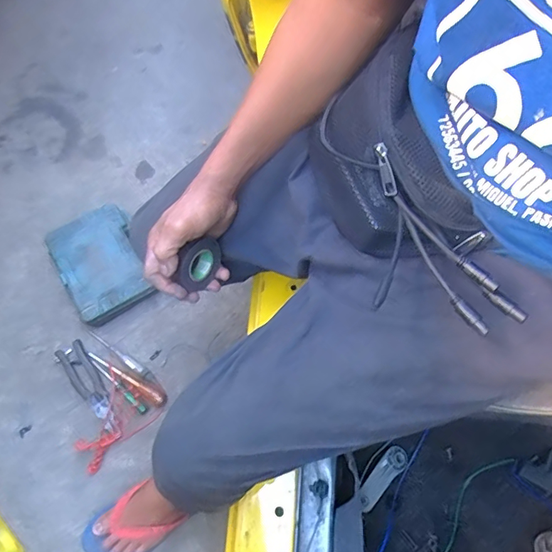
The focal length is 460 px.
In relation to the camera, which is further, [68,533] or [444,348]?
[68,533]

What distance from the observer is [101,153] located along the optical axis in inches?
45.12

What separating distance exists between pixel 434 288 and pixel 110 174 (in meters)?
0.944

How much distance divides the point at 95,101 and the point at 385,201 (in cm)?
106.1

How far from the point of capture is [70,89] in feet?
3.982

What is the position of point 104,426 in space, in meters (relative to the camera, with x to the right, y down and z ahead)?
(-0.327, 0.287, 0.884)

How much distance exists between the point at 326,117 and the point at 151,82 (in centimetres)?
95.1

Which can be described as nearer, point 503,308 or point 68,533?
point 503,308

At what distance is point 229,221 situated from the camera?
53.1 cm

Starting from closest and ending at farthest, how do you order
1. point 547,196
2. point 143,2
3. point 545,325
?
point 547,196, point 545,325, point 143,2

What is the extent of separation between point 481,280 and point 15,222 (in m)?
1.068

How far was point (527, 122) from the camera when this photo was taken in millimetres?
278

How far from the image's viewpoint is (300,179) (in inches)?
19.62

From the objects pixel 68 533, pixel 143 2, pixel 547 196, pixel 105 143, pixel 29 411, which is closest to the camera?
pixel 547 196

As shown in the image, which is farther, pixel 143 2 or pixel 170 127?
pixel 143 2

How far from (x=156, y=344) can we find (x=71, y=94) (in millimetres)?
725

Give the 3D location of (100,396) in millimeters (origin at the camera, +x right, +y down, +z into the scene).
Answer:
(-347, 237, 913)

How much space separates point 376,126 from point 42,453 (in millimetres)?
862

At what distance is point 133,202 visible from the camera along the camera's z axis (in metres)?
1.103

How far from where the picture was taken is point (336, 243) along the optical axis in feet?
1.517

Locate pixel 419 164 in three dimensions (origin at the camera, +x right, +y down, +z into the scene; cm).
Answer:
(11.5, -9.0, 37.2)

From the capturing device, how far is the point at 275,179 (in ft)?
1.674

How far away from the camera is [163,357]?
3.115ft
